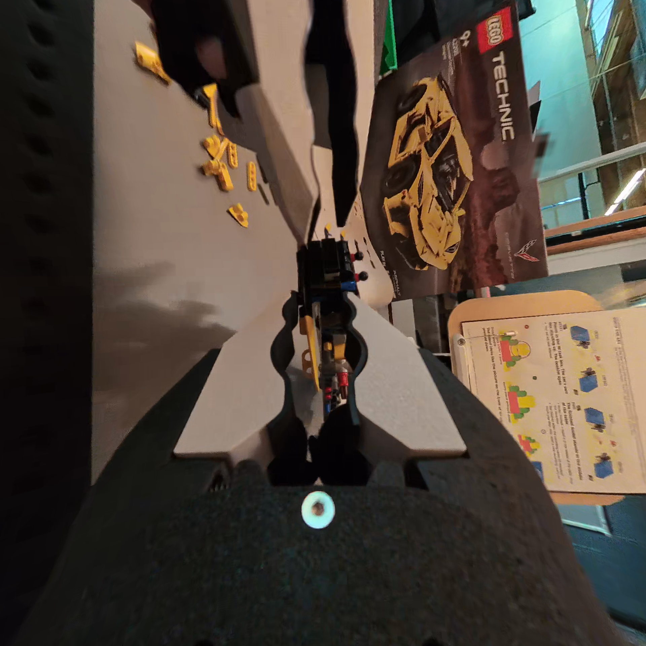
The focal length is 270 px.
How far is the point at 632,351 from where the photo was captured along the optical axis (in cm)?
43.0

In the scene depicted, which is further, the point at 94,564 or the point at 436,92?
the point at 436,92

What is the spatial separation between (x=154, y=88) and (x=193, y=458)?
0.949 ft

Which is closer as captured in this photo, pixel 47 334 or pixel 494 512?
pixel 494 512

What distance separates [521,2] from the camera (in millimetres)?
1002

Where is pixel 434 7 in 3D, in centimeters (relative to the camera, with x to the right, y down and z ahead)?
(33.9, -95.9, 82.5)

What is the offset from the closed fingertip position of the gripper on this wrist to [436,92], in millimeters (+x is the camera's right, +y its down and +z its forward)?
(179, -347, 274)

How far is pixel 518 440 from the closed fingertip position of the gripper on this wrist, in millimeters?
489

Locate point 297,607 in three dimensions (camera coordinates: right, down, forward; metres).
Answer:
(-0.004, 0.041, 0.039)

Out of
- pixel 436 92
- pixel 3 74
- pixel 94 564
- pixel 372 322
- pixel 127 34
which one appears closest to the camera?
pixel 94 564

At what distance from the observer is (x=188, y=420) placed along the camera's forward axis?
0.070m

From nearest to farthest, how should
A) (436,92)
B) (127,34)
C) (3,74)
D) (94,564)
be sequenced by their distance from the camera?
1. (94,564)
2. (3,74)
3. (127,34)
4. (436,92)

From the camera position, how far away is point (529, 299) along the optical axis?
1.539 ft

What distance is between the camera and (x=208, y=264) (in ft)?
0.783

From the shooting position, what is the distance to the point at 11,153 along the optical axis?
0.439 feet

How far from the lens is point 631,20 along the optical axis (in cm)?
308.1

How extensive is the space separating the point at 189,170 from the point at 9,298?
0.539 ft

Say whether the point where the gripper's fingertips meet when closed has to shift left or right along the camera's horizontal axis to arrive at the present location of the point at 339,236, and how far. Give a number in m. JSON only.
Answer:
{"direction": "right", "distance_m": 0.027}

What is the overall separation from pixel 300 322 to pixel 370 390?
2.84 inches

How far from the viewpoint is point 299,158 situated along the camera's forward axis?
110 mm

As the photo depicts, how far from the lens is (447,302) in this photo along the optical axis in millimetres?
3943

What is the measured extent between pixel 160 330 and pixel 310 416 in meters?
0.197

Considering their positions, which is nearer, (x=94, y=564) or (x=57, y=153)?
(x=94, y=564)

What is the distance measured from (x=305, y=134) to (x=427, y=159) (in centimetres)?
43.4

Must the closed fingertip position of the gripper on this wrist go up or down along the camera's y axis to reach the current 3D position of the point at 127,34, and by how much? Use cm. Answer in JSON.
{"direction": "up", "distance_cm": 20.3}

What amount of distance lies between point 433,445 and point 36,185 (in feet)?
0.704

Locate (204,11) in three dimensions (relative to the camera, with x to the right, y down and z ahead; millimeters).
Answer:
(-37, -98, 85)
